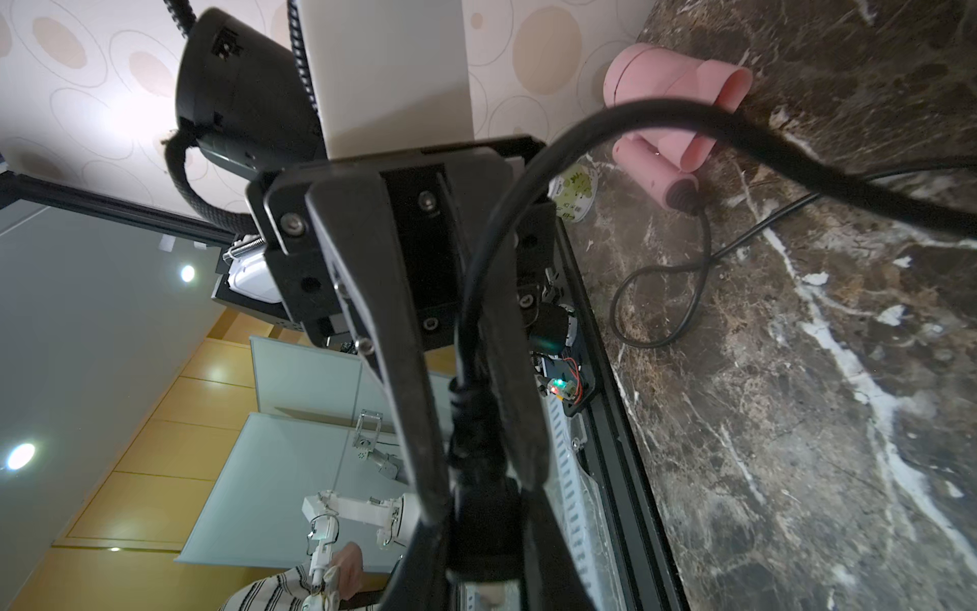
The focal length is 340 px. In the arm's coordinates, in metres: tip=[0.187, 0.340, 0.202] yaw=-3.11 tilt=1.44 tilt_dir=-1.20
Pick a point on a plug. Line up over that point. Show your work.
Plug: at (479, 498)
Spot straight below the gripper: (918, 551)
Offset right in the picture: about 0.016 m (measured in the arm's xy plane; from this camera angle, the point appears left of the landing spot)
Offset up in the picture: about -0.005 m (measured in the arm's xy plane; from this camera angle, the point appears above the landing spot)
Picture right, in the arm's axes = (cos(yaw), sin(yaw)) = (cos(-3.11), sin(-3.11)) = (-1.000, -0.032)
Picture up, in the arm's axes = (-sin(yaw), cos(yaw)) = (0.032, -1.000)
Move = offset right * picture right + offset up * picture up = 0.016 * (-1.000, -0.032) + (-0.005) * (0.032, -1.000) = (-0.016, 0.004) m
Goal = tip + move = (0.187, 0.340) + (-0.016, 0.004) = (0.171, 0.344) m
Length of the move = sqrt((-0.016)^2 + 0.004^2) = 0.016 m
Lined up to begin with (within 0.02 m)? 0.016 < 0.02, so yes
